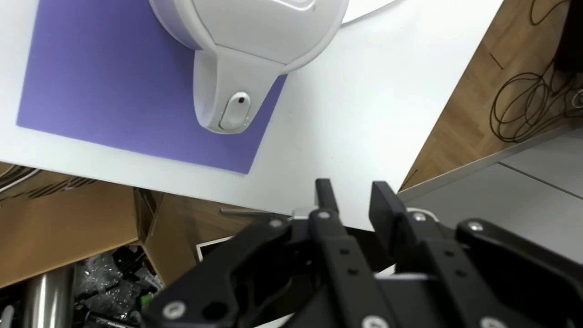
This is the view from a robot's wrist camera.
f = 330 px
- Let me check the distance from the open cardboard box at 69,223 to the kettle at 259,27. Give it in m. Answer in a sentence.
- I get 0.749m.
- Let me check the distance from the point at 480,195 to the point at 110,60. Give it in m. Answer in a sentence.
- I get 1.683m.
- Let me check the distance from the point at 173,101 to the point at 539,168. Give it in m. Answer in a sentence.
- I get 1.923m.
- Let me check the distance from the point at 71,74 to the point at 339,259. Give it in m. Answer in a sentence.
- I get 0.359m.
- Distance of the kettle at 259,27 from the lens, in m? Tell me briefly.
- Roughly 0.214m from the viewpoint.
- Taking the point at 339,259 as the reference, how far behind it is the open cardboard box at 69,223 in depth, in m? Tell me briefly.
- By about 0.654m.
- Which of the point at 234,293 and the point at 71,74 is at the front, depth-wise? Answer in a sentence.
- It looks like the point at 234,293 is nearer.
